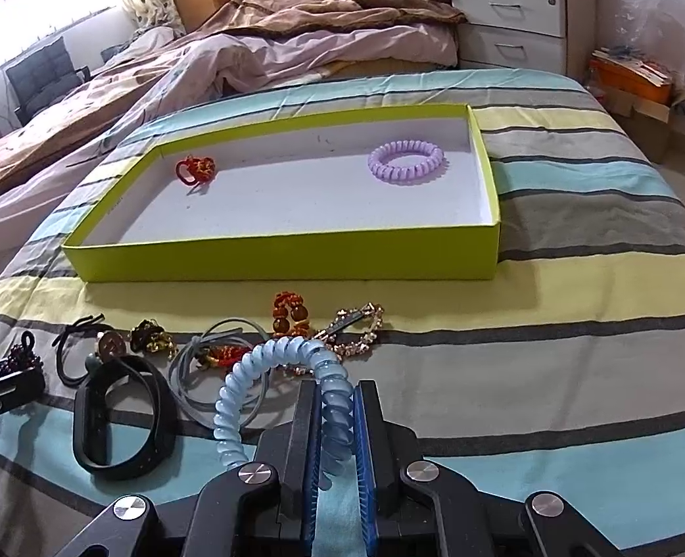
What is the depth value of the spot at pixel (x=494, y=109)? Tell me briefly.
Its depth is about 331 mm.
What is the depth value of the black wristband seen at (x=120, y=422)? Tell me briefly.
Its depth is about 168 mm.
What is the depth value of the yellow-green box seen at (x=283, y=258)? Tell me briefly.
Its depth is about 202 mm.
What is the depth value of the red knot ornament seen at (x=197, y=169)? Tell me briefly.
Its depth is about 312 mm.
What is the depth value of the spot at pixel (x=398, y=6)? Tell me briefly.
Its depth is about 1161 mm.
